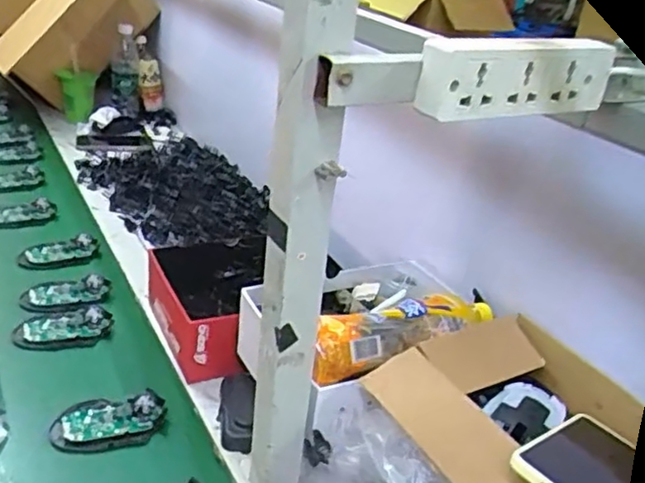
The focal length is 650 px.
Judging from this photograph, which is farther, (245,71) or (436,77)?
(245,71)

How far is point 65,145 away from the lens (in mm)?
1390

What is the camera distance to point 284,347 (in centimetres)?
53.6

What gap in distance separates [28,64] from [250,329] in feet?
3.518

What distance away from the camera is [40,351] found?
790 millimetres

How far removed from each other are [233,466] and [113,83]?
3.720 ft

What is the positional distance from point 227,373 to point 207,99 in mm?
784

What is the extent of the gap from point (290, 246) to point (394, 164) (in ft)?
0.974

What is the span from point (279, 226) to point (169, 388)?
343mm

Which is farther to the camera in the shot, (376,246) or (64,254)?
(64,254)

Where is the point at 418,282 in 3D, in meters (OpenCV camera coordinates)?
(0.118, 0.051, 0.800)

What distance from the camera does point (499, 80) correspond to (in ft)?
1.465

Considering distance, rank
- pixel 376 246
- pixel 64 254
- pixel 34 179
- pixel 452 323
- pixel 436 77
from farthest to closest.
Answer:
pixel 34 179, pixel 64 254, pixel 376 246, pixel 452 323, pixel 436 77

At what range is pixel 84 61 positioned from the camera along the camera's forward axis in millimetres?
1568

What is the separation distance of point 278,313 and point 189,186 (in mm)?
688

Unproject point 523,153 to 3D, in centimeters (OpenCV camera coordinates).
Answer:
(20.3, -8.9, 65.1)

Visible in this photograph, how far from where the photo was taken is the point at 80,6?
1516mm

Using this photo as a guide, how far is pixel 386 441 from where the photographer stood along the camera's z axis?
0.525 meters

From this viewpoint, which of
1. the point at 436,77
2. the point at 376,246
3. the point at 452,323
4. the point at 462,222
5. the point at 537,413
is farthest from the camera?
the point at 376,246

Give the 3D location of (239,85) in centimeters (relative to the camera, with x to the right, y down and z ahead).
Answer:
(-15.9, -29.9, 123.6)

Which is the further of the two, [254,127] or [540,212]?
[254,127]

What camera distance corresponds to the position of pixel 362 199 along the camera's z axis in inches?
32.25

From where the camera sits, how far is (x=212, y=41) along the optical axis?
4.292 ft
